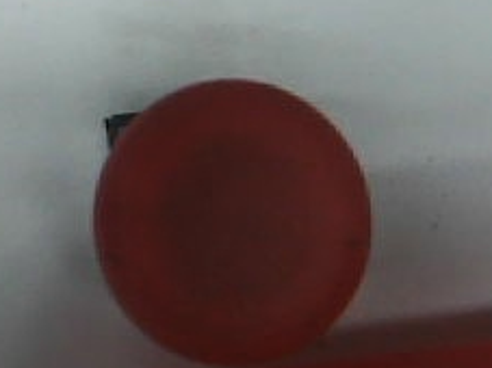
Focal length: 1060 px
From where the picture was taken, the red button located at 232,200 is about 14.8 cm away.
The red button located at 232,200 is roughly 3.9 cm across.
